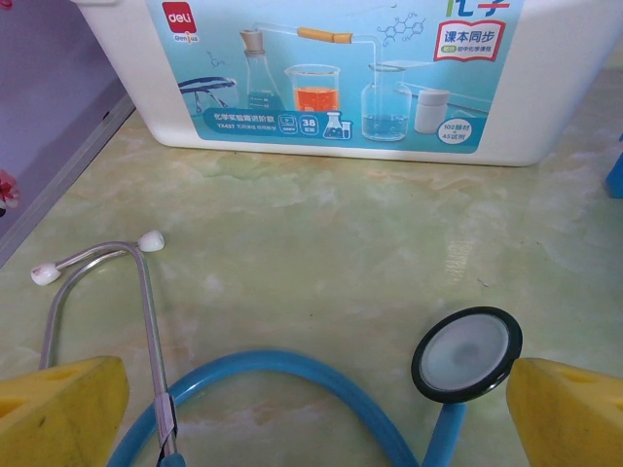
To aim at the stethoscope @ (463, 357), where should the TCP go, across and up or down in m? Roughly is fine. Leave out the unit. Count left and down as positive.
-0.06, +0.04
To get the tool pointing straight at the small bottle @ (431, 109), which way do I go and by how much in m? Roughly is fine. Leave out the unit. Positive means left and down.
-0.06, -0.03
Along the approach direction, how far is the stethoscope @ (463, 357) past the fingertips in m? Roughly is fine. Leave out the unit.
0.04
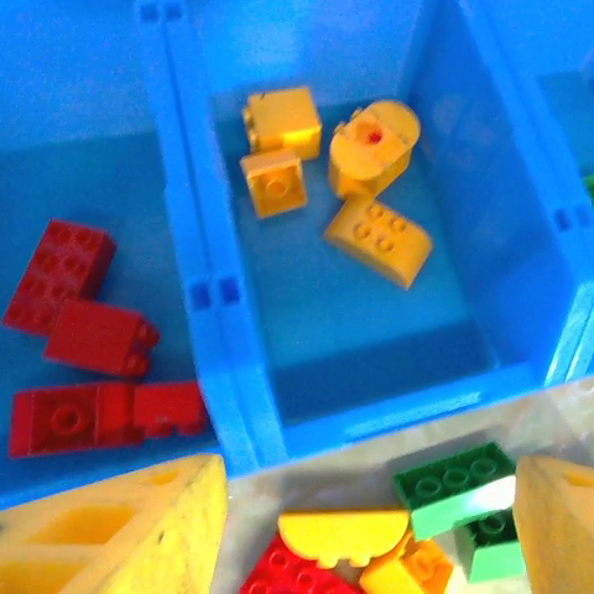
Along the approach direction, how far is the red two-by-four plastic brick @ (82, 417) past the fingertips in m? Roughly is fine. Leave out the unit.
0.11
